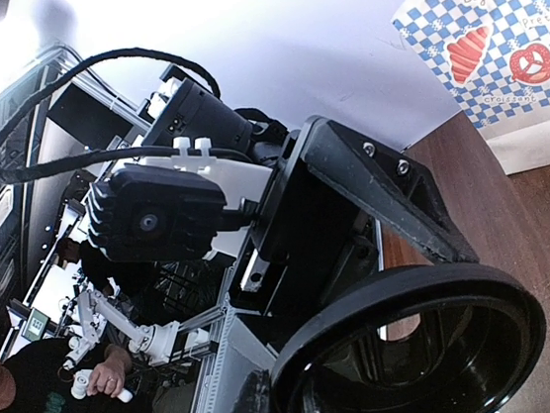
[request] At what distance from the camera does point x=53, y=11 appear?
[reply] Around 552 mm.
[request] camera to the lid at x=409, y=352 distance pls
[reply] Around 99 mm.
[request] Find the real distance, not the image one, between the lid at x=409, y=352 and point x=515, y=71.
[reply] Around 328 mm.
